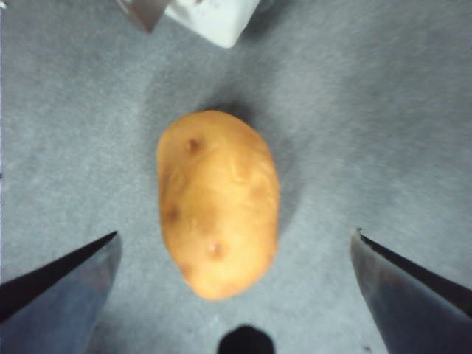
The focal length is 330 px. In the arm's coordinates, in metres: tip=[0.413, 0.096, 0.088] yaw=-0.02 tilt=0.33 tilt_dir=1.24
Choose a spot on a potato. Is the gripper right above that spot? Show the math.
Potato: pixel (218, 181)
Where the gripper would land: (239, 234)
Error right in the image ≈ -0.008 m
Error up in the image ≈ 0.023 m
Image right, in the arm's axes = (cos(yaw), sin(yaw)) = (cos(-0.02), sin(-0.02)) = (1.000, -0.020)
Image up, in the arm's axes = (-sin(yaw), cos(yaw)) = (0.020, 1.000)
Move = error right * image right + error up * image up = -0.008 * (1.000, -0.020) + 0.023 * (0.020, 1.000) = (-0.008, 0.023) m
Target = tip + move = (0.413, 0.096) + (-0.008, 0.023) = (0.405, 0.119) m
Length of the move = sqrt((-0.008)^2 + 0.023^2) = 0.024 m
Lined up (within 0.02 m)? 0.024 >= 0.02, so no
